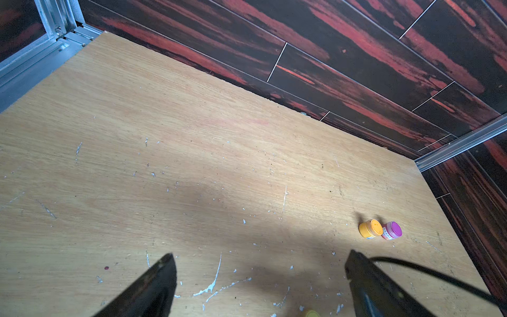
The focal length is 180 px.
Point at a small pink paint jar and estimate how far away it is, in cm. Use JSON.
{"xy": [391, 228], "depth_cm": 40.7}
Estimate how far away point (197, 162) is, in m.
0.323
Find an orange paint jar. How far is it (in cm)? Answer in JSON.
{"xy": [370, 228], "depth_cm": 37.9}
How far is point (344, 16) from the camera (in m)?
0.365
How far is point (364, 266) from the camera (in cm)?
8.0
